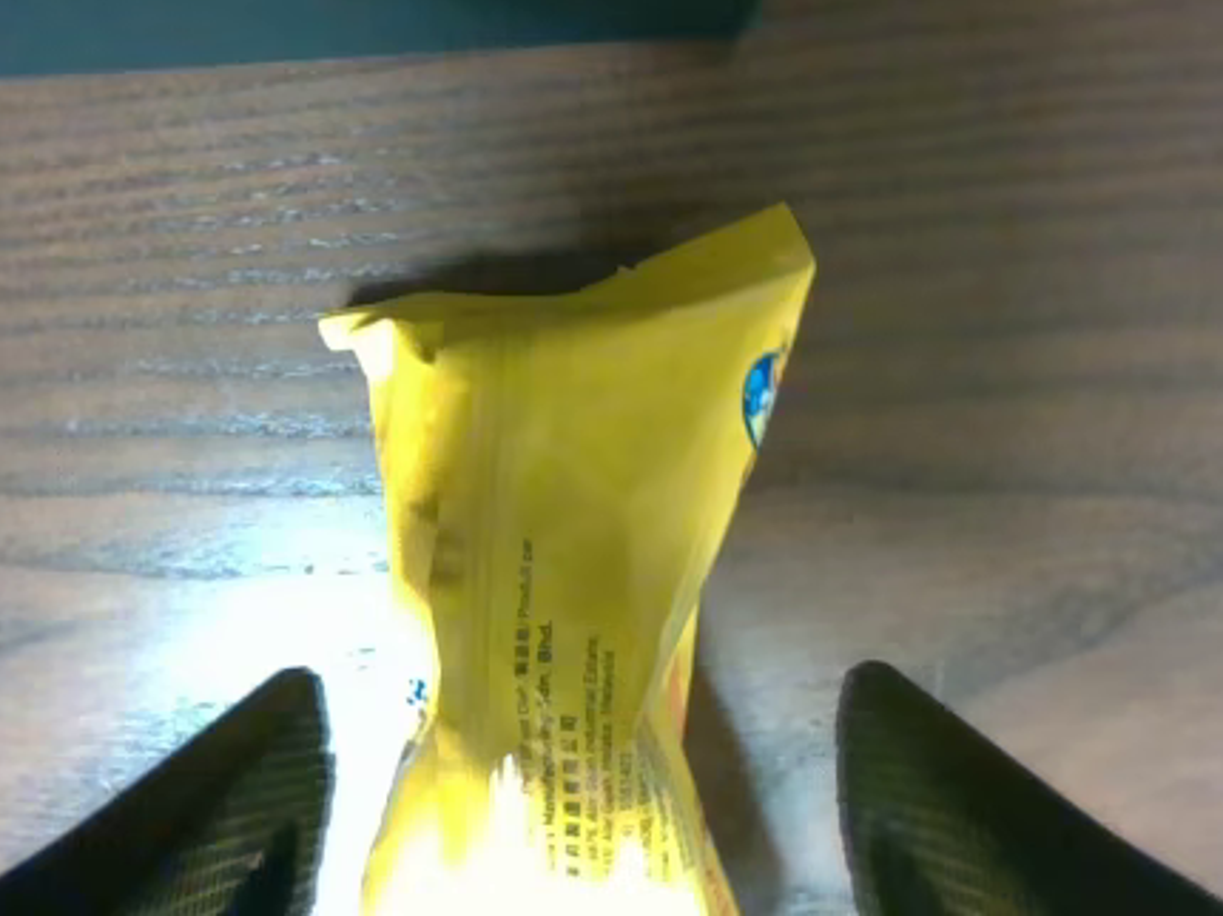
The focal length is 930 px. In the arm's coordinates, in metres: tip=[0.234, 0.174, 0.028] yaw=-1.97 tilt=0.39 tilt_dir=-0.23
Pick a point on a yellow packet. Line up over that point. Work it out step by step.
Yellow packet: pixel (570, 408)
Where the gripper would land: (572, 720)
Error right in the picture ≈ -0.001 m
Error up in the picture ≈ 0.033 m
Picture right, in the arm's axes = (cos(yaw), sin(yaw)) = (cos(-1.97), sin(-1.97)) = (-0.389, -0.921)
Picture up, in the arm's axes = (-sin(yaw), cos(yaw)) = (0.921, -0.389)
Move = error right * picture right + error up * picture up = -0.001 * (-0.389, -0.921) + 0.033 * (0.921, -0.389) = (0.031, -0.012) m
Goal = tip + move = (0.234, 0.174) + (0.031, -0.012) = (0.265, 0.162) m
Length of the move = sqrt(0.031^2 + (-0.012)^2) = 0.033 m
Lined up before the move (within 0.02 m)? 0.033 >= 0.02, so no
